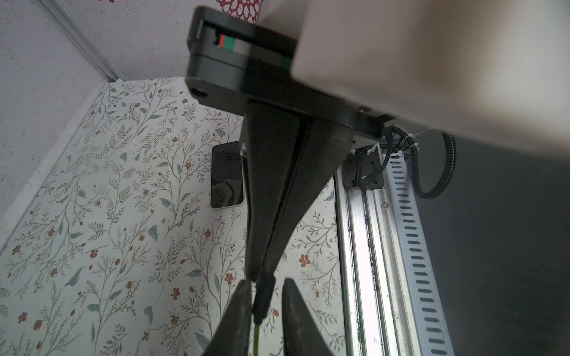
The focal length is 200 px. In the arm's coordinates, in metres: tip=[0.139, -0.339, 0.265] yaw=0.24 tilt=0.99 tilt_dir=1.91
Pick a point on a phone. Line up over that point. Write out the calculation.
Phone: at (226, 194)
Where the gripper would land: (272, 288)
Offset right in the image ≈ -0.128 m
Offset up in the image ≈ 0.165 m
Image right, in the arm's axes = (cos(yaw), sin(yaw)) = (cos(0.24), sin(0.24)) = (0.971, 0.238)
Image up, in the arm's axes = (-sin(yaw), cos(yaw)) = (-0.238, 0.971)
Move = offset right × image right + offset up × image up = -0.128 × (0.971, 0.238) + 0.165 × (-0.238, 0.971) = (-0.164, 0.130) m
Goal = tip + move = (0.139, -0.339) + (-0.164, 0.130) = (-0.025, -0.209) m
Distance to move = √((-0.164)² + 0.130²) = 0.209 m
Lined up before moving (within 0.02 m)? 0.209 ≥ 0.02, so no
